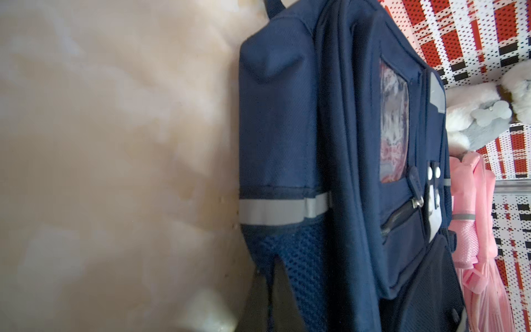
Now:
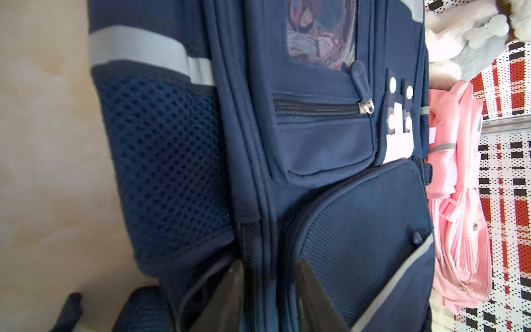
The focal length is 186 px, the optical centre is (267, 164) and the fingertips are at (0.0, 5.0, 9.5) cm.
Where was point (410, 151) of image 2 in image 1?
[440, 224]
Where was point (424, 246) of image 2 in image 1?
[461, 325]
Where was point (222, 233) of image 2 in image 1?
out of view
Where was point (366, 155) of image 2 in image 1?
[421, 246]
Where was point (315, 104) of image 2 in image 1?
[392, 215]
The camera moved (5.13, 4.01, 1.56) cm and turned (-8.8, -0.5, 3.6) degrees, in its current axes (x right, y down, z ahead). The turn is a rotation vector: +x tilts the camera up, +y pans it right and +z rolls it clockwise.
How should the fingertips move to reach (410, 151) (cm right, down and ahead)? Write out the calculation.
In image 1: (440, 224)
Lens distortion: small, but non-square pixels can throw off triangulation
Depth ≈ 22.2 cm
Right of the camera ≈ 17.1 cm
Down from the camera ≈ -1.4 cm
Offset = (right, down, depth) − fingertips = (17.1, -1.4, 22.2) − (0.0, 5.0, 9.5) = (17.1, -6.4, 12.7) cm
Is that point where the fingertips would close? no
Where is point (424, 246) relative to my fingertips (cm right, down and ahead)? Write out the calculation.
In image 1: (461, 325)
Lens distortion: small, but non-square pixels can throw off triangulation
Depth ≈ 20.7 cm
Right of the camera ≈ 17.5 cm
Down from the camera ≈ 8.6 cm
Offset = (right, down, depth) − fingertips = (17.5, 8.6, 20.7) − (0.0, 5.0, 9.5) = (17.5, 3.6, 11.2) cm
Is that point where the fingertips would close? no
